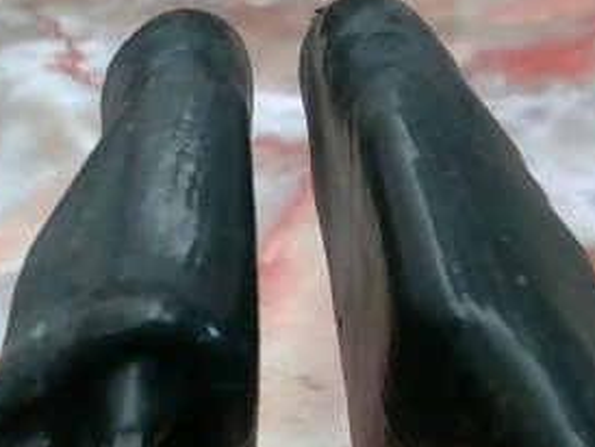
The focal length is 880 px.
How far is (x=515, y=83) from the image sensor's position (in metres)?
0.413

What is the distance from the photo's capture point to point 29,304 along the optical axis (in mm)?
77

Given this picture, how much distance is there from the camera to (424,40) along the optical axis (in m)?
0.092

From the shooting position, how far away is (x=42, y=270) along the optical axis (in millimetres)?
78

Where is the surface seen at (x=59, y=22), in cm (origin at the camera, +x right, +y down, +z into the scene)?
(-16.0, -13.5, 57.5)

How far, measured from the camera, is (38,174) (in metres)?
0.407

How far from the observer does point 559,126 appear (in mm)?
377

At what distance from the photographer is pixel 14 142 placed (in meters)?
0.438

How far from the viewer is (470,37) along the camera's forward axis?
0.463 m

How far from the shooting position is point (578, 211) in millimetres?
328

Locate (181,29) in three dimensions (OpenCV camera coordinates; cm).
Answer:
(-1.2, -2.1, 9.2)

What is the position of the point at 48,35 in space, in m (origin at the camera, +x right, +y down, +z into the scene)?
(-0.161, -0.121, 0.554)
